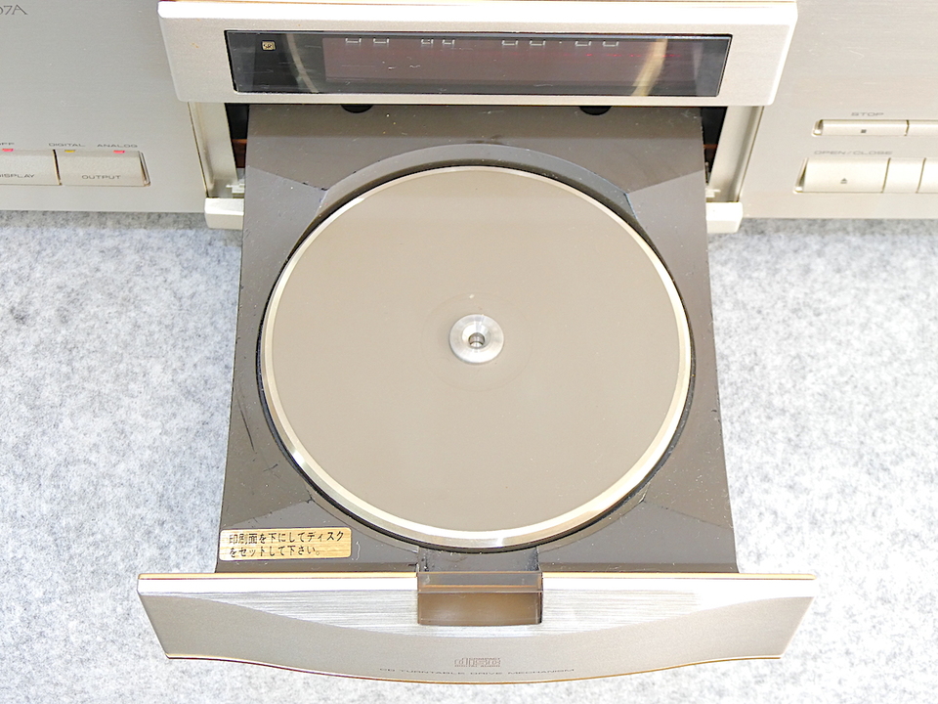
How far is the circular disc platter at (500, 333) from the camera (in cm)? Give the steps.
Opposite edges: (260, 357), (690, 357)
Real size ~ 11.9 cm
Size in the image = 690 - 260 = 430 px
Focal length ~ 1650 px
Depth = focal length * real size / size in the image = 1650 * 11.9 / 430 = 45.7 cm
